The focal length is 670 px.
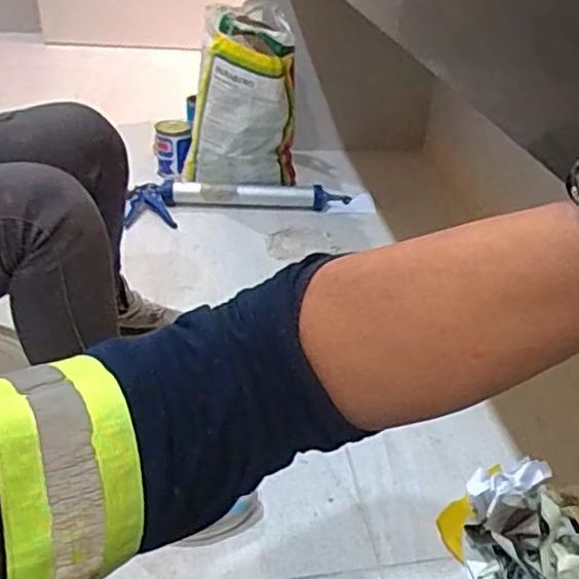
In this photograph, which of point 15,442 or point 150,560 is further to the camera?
point 150,560

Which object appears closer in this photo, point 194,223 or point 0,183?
point 0,183

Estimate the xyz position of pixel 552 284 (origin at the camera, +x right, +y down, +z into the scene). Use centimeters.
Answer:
(9.5, -0.2, 23.4)

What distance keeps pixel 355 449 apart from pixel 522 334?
82.7 centimetres

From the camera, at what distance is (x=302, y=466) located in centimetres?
101.6

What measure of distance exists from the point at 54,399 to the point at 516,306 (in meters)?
0.178

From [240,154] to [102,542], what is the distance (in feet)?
5.088

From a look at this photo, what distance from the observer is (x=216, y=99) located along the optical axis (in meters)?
1.703

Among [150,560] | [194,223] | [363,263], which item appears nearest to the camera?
[363,263]

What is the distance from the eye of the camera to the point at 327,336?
0.951 feet

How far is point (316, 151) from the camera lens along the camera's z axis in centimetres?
219.2

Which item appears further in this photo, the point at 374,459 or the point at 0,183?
the point at 374,459

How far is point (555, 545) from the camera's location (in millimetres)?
759

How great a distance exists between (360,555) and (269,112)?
3.722 ft

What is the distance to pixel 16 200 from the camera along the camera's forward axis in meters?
0.727

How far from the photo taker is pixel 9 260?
739 millimetres

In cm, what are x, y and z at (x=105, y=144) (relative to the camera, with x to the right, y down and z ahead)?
(-25.2, -19.9, 95.9)

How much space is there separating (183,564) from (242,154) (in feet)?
3.670

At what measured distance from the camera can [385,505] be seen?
95.7cm

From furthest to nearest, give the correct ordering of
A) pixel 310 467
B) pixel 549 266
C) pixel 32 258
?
pixel 310 467
pixel 32 258
pixel 549 266

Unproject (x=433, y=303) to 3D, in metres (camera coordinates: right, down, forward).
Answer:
(0.058, 0.006, 0.264)

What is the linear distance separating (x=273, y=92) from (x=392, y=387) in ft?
4.782

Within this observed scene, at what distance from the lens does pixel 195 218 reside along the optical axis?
5.605 ft
